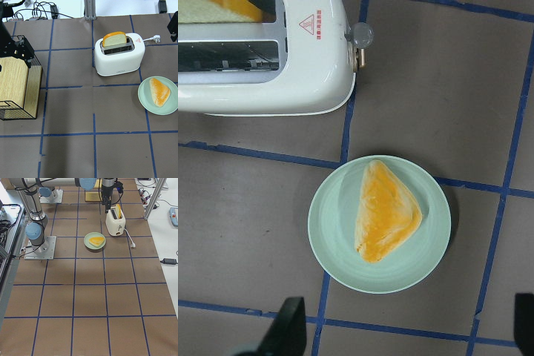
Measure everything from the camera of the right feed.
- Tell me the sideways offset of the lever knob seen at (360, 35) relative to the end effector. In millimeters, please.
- left: 34 mm
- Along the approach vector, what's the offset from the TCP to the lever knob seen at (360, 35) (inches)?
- around 7.4 in
